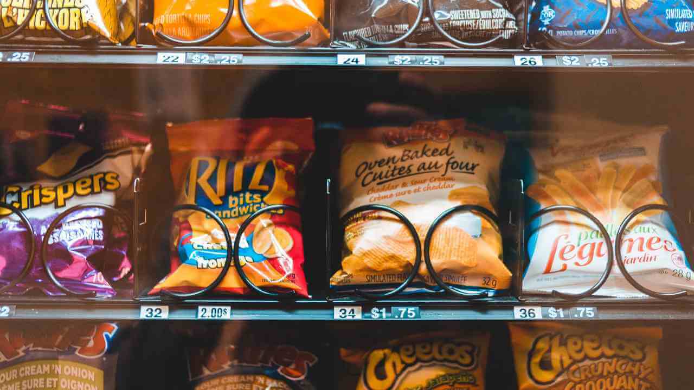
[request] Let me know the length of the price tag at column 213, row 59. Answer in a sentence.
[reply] It's about 4.4 cm long.
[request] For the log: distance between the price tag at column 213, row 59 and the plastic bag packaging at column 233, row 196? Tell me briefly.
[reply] Somewhere around 11.7 cm.
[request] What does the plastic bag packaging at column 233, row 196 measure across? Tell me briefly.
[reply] 10.0 cm wide.
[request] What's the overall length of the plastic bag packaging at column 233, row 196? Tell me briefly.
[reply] Maybe 14.6 cm.
